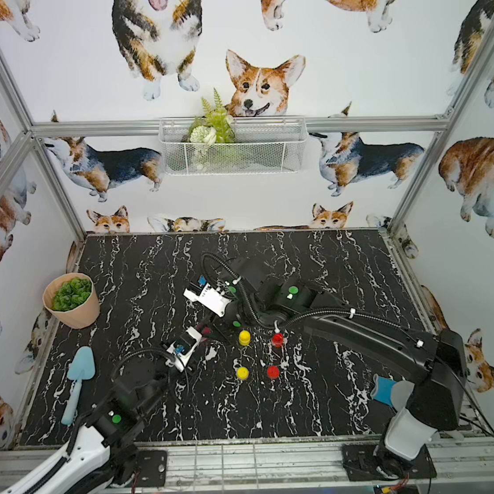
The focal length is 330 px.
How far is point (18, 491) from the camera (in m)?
0.474
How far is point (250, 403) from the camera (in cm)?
85.2
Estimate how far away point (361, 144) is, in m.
1.025
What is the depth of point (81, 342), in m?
0.960
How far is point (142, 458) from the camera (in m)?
0.763
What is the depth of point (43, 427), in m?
0.818
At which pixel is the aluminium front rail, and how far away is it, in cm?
(319, 469), 75.6 cm
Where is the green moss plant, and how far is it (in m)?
(73, 292), 0.927 m
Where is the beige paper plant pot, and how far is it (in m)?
(78, 317), 0.905 m
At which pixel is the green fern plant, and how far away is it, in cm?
(215, 126), 84.0 cm
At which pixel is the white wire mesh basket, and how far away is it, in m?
(277, 144), 0.863 m
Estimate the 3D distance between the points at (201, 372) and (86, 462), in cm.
40.4
